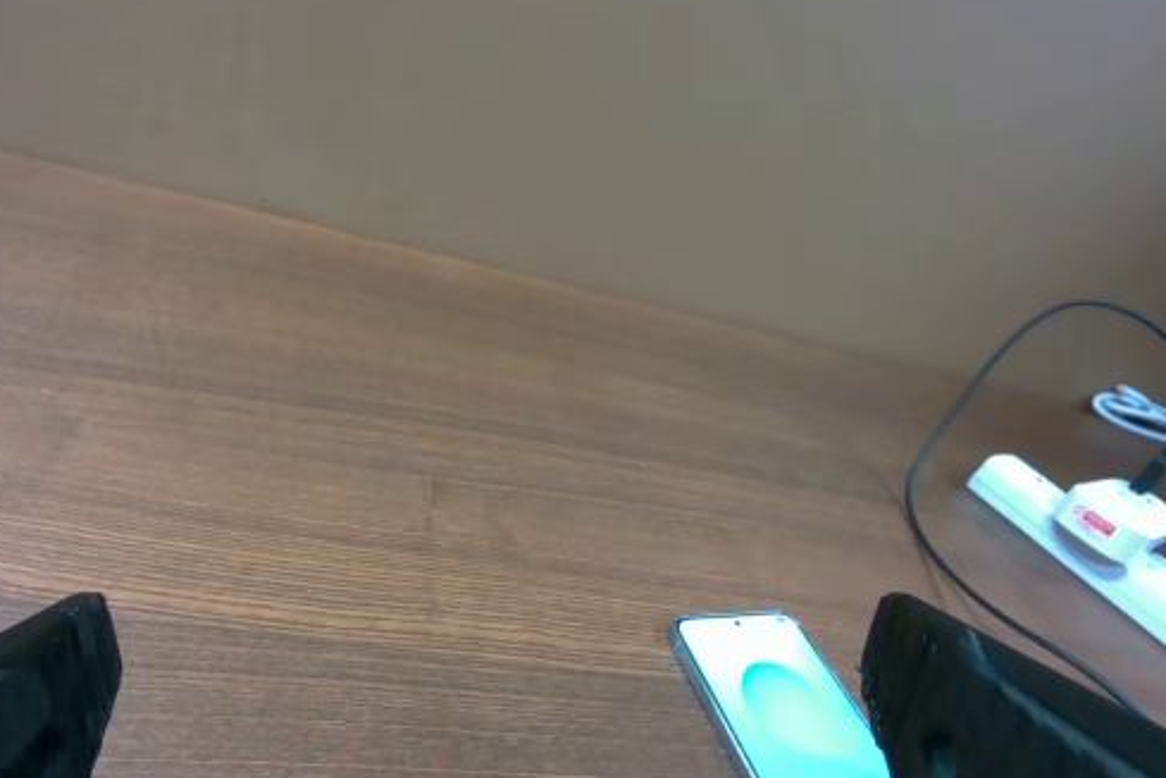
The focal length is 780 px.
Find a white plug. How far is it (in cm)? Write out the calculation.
Location: (1121, 521)
Endpoints: (1094, 550), (1132, 493)
Apparent span = √((1132 - 1094)² + (550 - 493)²) = 69 px
Physical span ≈ 4.3 cm
Depth = focal length × physical span / apparent span = 780 × 4.3 / 69 = 48.6 cm
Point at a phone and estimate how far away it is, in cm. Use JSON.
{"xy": [788, 714], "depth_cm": 31.6}
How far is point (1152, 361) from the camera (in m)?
0.801
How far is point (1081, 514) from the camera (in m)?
0.488
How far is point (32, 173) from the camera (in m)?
0.529
